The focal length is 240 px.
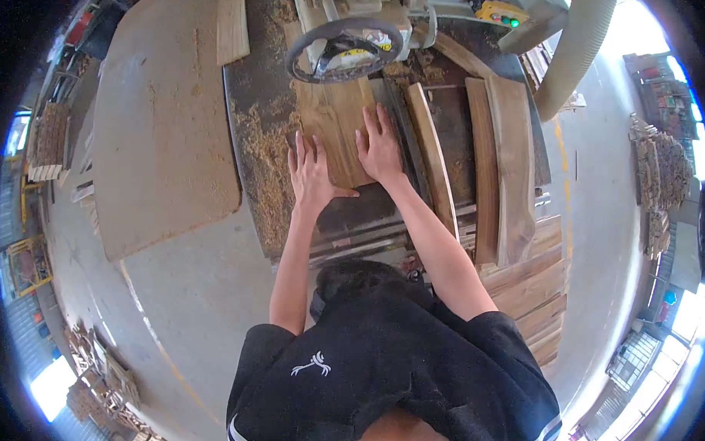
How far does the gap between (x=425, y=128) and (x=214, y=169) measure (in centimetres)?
53.9

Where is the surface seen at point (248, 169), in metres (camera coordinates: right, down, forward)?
(-0.257, -0.128, 0.530)

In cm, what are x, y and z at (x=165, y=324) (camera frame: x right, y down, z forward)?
(-201.0, 106.0, 170.6)

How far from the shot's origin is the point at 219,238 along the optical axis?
170.3 cm

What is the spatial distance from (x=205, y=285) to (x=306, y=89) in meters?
1.877

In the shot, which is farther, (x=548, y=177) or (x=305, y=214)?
(x=548, y=177)

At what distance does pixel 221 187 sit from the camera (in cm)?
54.5

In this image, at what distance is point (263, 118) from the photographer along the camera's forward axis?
509mm

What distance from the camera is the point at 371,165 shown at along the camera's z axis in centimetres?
49.3

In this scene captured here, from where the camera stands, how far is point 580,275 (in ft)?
4.978

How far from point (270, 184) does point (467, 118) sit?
0.537m

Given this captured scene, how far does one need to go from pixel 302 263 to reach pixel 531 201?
618 mm

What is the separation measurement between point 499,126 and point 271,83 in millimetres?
583

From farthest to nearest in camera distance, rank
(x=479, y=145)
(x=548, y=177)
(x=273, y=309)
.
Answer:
(x=548, y=177) > (x=479, y=145) > (x=273, y=309)

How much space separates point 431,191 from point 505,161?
0.220 metres

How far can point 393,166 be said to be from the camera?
477 millimetres

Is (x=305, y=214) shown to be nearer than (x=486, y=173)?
Yes

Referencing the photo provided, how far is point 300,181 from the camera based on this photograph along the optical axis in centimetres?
47.3

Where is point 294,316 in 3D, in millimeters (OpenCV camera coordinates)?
(-112, 181, 412)

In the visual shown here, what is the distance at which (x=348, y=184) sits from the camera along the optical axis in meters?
0.525

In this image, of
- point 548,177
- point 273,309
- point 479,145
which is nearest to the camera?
point 273,309

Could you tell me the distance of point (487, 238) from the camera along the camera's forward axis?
551 mm

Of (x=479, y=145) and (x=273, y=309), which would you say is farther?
(x=479, y=145)
